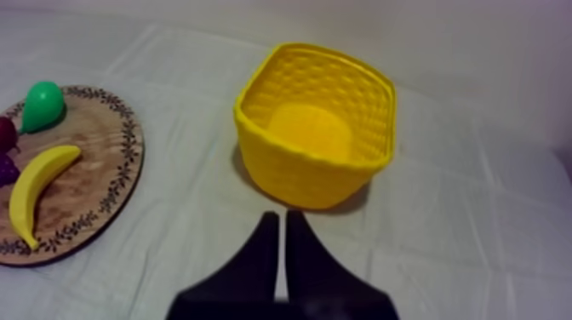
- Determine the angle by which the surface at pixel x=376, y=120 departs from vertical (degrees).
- approx. 15 deg
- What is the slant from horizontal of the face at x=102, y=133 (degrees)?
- approx. 12 deg
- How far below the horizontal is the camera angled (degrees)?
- approx. 49 deg
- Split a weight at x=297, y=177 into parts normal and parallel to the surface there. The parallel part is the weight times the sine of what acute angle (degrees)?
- approx. 83 deg
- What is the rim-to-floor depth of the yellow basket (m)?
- approx. 0.11 m
